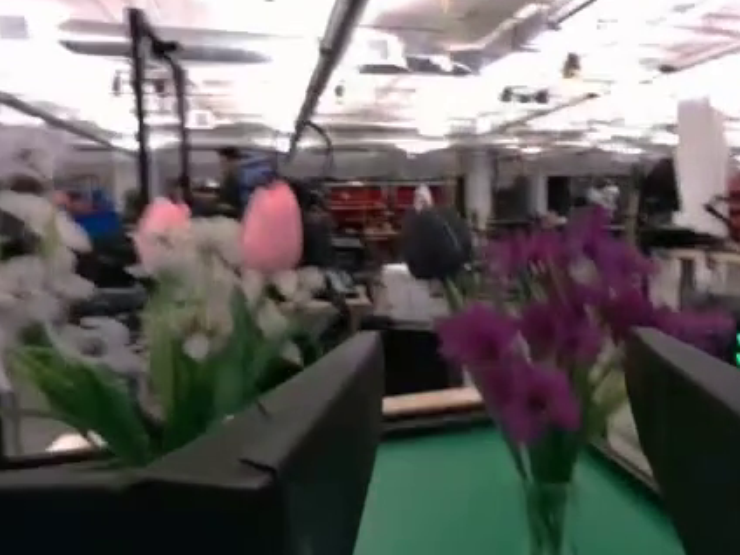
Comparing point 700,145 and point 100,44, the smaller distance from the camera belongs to point 700,145.
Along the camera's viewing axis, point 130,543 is 0.04 metres out.
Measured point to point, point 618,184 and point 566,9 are 1.53 metres apart.
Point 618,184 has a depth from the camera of 4.73 metres.
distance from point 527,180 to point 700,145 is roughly 1.67 metres
